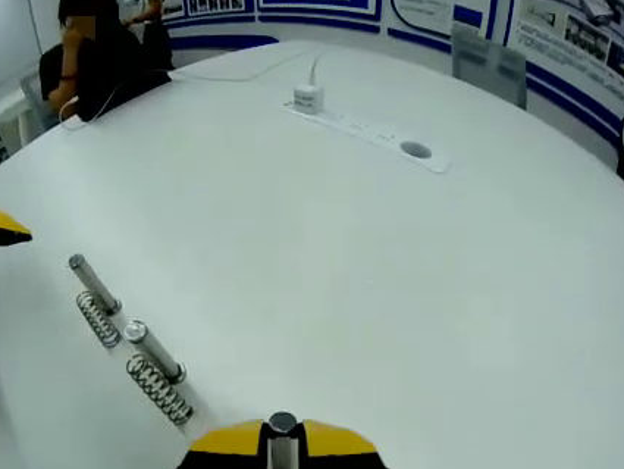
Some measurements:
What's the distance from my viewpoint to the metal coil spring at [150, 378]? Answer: 6.7 inches
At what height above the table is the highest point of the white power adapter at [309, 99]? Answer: 1.6 inches
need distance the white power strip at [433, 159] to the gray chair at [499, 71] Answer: 41.4 inches
